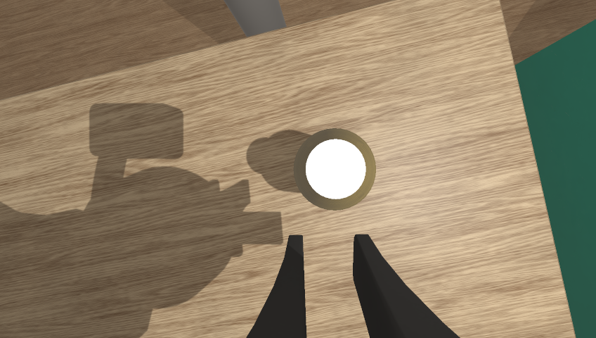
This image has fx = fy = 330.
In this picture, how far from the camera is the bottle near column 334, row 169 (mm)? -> 166mm from the camera.
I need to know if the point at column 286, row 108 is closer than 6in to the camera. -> no
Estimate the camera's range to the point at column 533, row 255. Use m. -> 0.319m, roughly.
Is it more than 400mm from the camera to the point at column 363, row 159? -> no
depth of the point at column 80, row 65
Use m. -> It's roughly 1.246m from the lens.
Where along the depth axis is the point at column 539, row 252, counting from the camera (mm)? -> The camera is 318mm from the point at column 539, row 252.
